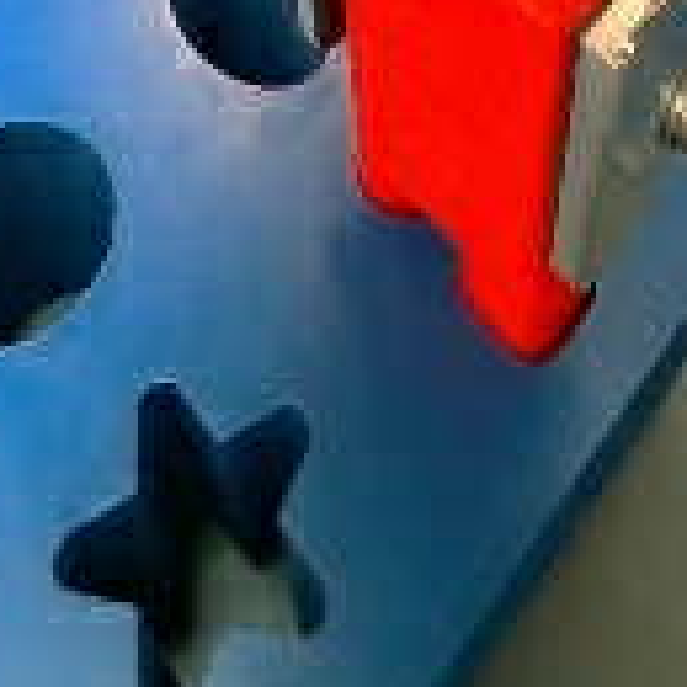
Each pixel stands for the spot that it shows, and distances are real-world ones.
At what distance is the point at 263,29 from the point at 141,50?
41mm

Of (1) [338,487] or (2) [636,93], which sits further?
(1) [338,487]

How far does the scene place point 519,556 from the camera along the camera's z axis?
0.457ft

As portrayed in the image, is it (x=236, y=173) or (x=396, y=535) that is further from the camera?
(x=236, y=173)

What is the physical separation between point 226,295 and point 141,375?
19mm

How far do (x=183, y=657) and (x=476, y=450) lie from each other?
0.242ft

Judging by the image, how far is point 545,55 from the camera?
0.109 meters

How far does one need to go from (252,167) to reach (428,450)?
5.8cm

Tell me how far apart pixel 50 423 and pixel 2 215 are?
0.184 ft

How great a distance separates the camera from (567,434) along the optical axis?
147 millimetres

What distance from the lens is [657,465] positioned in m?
0.202

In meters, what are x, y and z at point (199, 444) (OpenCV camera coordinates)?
(-0.026, 0.014, 0.158)

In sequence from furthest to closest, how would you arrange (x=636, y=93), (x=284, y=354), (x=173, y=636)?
(x=173, y=636) > (x=284, y=354) > (x=636, y=93)

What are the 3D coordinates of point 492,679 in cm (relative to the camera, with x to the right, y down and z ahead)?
(3.3, 5.5, 18.4)

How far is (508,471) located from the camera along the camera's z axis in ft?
0.475

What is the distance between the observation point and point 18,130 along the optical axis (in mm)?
178

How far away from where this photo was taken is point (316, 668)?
133 millimetres

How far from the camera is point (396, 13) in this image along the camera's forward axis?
130 millimetres

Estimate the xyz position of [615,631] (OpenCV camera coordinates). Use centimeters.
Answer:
(6.2, 4.9, 18.7)

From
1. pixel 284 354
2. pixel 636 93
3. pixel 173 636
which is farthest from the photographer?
pixel 173 636

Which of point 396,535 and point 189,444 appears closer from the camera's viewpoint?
point 396,535

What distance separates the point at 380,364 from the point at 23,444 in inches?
2.47

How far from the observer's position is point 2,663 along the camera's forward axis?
13.5 cm
